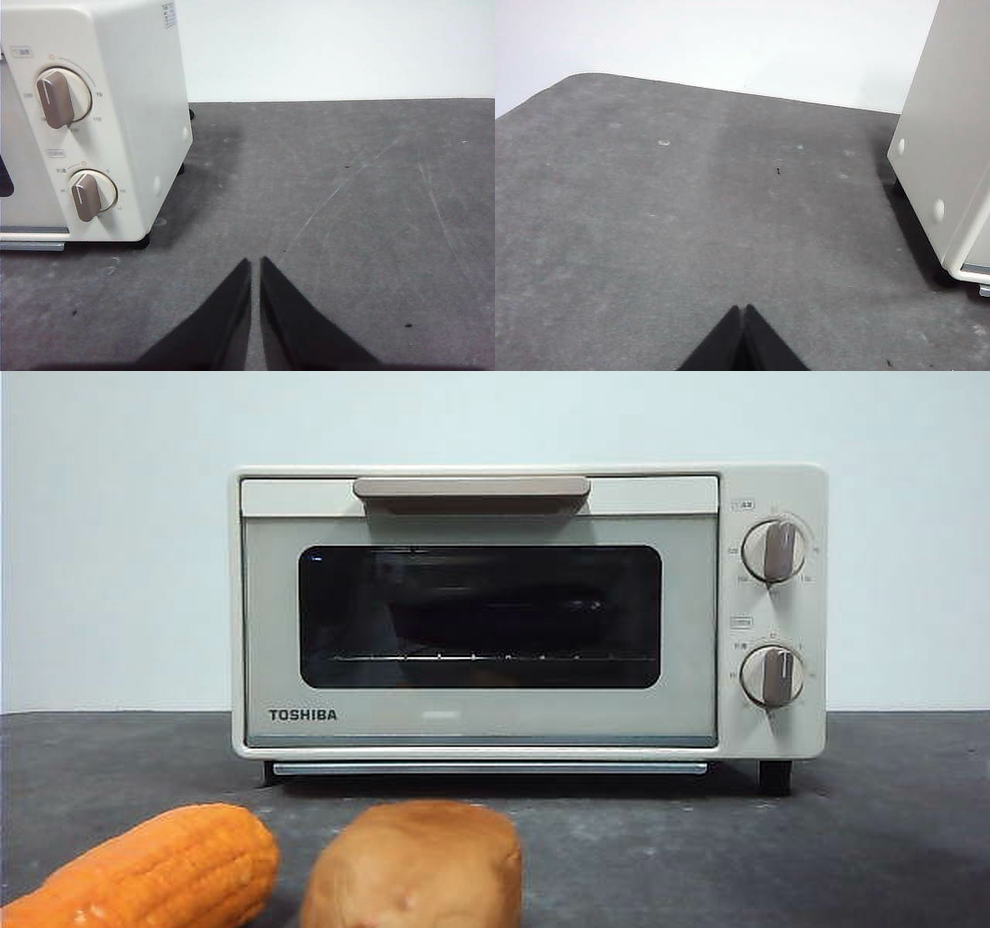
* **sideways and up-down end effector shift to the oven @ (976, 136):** 6.2 inches to the right, then 1.0 inches up
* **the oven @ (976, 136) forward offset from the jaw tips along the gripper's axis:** 7.1 inches
